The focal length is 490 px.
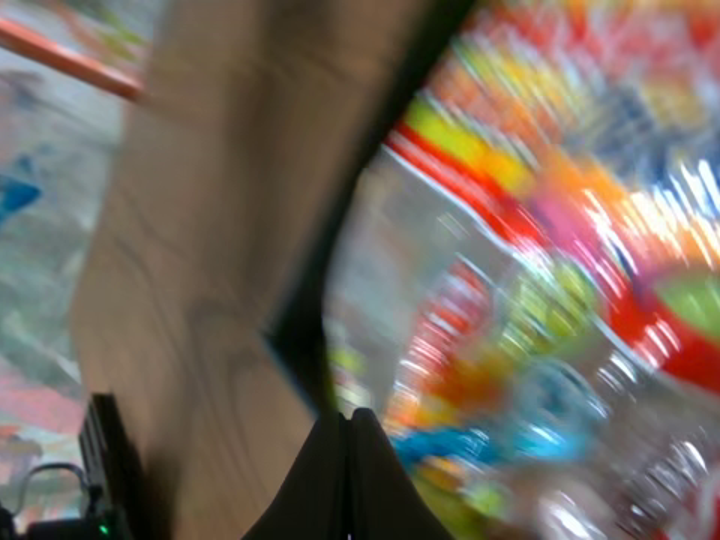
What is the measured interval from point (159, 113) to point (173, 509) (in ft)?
1.638

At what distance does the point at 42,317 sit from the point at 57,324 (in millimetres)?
29

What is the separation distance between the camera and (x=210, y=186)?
1.491 feet

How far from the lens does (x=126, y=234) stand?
64.8cm

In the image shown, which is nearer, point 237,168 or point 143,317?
point 237,168

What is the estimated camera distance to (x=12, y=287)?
809 mm

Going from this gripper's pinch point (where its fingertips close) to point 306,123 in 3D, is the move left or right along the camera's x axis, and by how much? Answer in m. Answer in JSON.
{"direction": "left", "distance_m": 0.034}

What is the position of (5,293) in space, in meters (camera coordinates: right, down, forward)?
(-0.610, 0.040, 0.805)

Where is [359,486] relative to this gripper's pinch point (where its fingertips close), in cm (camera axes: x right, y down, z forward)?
(0.4, -0.5, -2.9)

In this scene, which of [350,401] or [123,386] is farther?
[123,386]

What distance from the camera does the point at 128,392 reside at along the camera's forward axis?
0.515 m

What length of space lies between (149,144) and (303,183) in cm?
42.2

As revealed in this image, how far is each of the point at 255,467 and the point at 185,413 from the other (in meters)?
0.122

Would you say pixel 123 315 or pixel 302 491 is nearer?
pixel 302 491

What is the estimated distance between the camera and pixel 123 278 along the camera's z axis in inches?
24.10

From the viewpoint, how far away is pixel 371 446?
0.254ft

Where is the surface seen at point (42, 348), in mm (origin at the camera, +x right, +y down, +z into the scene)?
(-590, 146, 875)

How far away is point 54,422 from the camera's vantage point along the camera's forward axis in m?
0.947

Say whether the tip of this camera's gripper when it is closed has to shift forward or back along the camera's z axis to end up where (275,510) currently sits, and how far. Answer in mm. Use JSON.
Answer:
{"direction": "back", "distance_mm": 35}

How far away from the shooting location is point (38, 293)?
0.834 m

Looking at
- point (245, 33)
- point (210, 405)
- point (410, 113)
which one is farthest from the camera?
point (245, 33)

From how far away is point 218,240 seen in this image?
418mm

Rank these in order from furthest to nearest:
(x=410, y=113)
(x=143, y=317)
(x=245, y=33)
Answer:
(x=143, y=317), (x=245, y=33), (x=410, y=113)

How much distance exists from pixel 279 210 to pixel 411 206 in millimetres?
128

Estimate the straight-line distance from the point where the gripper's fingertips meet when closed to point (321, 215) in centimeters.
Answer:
22.5

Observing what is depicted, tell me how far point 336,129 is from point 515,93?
0.128m

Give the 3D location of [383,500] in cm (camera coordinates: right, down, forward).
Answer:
(0.3, 3.0, 6.2)
